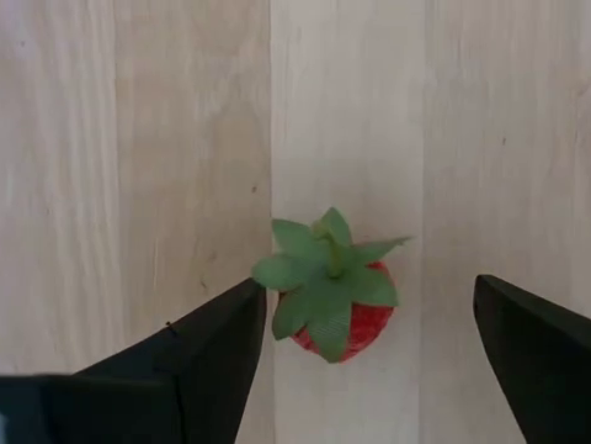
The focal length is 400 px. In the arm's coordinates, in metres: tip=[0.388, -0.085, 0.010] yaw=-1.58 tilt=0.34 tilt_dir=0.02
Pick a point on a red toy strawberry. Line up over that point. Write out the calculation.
Red toy strawberry: pixel (335, 294)
Where the gripper would land: (368, 291)
Error right in the image ≈ -0.009 m
Error up in the image ≈ 0.001 m
Image right, in the arm's axes = (cos(yaw), sin(yaw)) = (cos(-1.58), sin(-1.58)) = (-0.009, -1.000)
Image up, in the arm's axes = (-sin(yaw), cos(yaw)) = (1.000, -0.009)
Move = error right · image right + error up · image up = -0.009 · (-0.009, -1.000) + 0.001 · (1.000, -0.009) = (0.001, 0.009) m
Target = tip + move = (0.388, -0.085) + (0.001, 0.009) = (0.389, -0.076) m
Distance to move = √(0.001² + 0.009²) = 0.009 m
Already lined up (within 0.02 m)? 0.009 < 0.02, so yes
